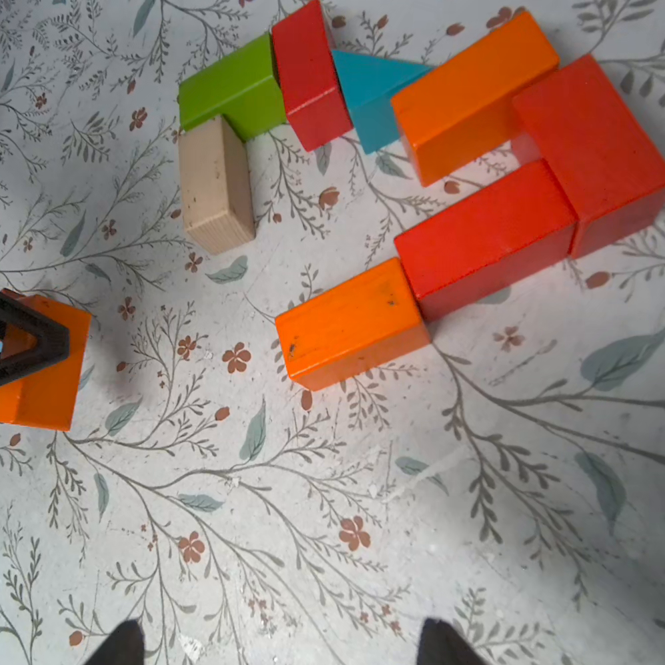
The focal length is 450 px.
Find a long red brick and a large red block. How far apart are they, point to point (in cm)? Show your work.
Long red brick: pixel (486, 239), depth ≈ 17.1 cm
Large red block: pixel (591, 153), depth ≈ 16.1 cm
Difference in the image plane ≈ 4.2 cm
Depth difference = 17.1 - 16.1 = 1.0 cm
Straight-line distance = √(difference in the image plane² + depth difference²) = √(4.2² + 1.0²) = 4.3 cm
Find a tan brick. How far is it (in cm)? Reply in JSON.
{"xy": [217, 184], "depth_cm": 23.6}
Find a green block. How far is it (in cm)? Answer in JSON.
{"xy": [231, 87], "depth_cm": 24.5}
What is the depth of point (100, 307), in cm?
29.9
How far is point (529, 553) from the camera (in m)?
0.170
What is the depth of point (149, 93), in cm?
32.0
